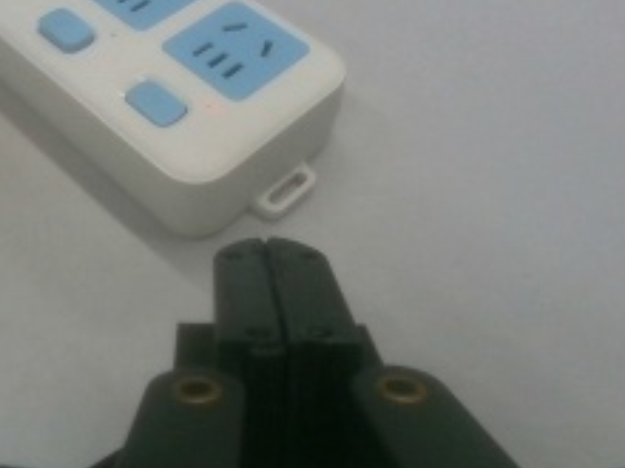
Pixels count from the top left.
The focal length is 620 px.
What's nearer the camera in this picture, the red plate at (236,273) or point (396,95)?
Not visible
What's the depth of point (55,458) in this frame? (Unit: millimeters) Roughly is fine.
144 mm
